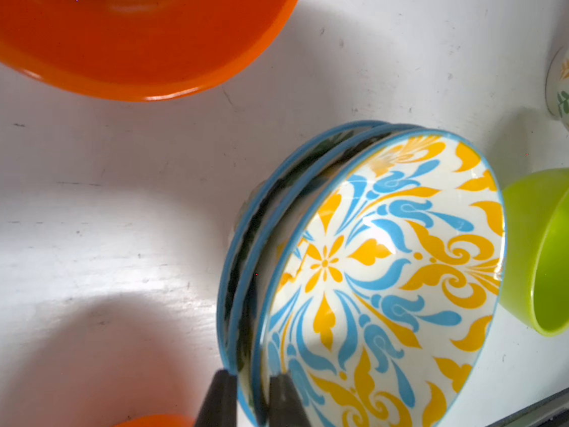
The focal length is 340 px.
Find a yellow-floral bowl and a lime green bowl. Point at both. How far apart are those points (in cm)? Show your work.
Yellow-floral bowl: pixel (381, 267), depth ≈ 16.5 cm
Lime green bowl: pixel (556, 282), depth ≈ 26.4 cm
Difference across the image ≈ 17.5 cm
Depth difference = 26.4 - 16.5 = 9.9 cm
Straight-line distance = sqrt(difference across the image^2 + depth difference^2) = sqrt(17.5^2 + 9.9^2) = 20.1 cm
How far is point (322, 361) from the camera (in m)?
0.16
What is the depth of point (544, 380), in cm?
39.9
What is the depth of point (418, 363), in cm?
15.2
